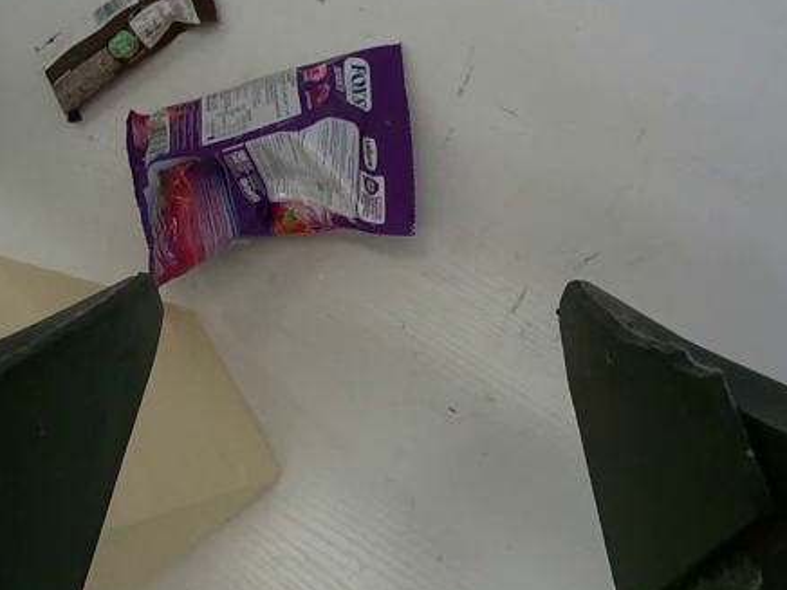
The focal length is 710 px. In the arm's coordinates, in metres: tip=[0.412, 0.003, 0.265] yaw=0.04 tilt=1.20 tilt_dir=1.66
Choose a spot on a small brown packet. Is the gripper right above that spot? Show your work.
Small brown packet: at (145, 17)
Spot straight below the gripper: (441, 384)
Offset right in the picture ≈ -0.181 m
Offset up in the picture ≈ 0.225 m
Picture right, in the arm's axes = (cos(yaw), sin(yaw)) = (cos(0.04), sin(0.04)) = (0.999, 0.040)
Picture up, in the arm's axes = (-sin(yaw), cos(yaw)) = (-0.040, 0.999)
Move = offset right × picture right + offset up × picture up = -0.181 × (0.999, 0.040) + 0.225 × (-0.040, 0.999) = (-0.190, 0.218) m
New position = tip + move = (0.412, 0.003) + (-0.190, 0.218) = (0.222, 0.221) m
Distance to move = √((-0.190)² + 0.218²) = 0.289 m
Lined up (within 0.02 m)? 0.289 ≥ 0.02, so no
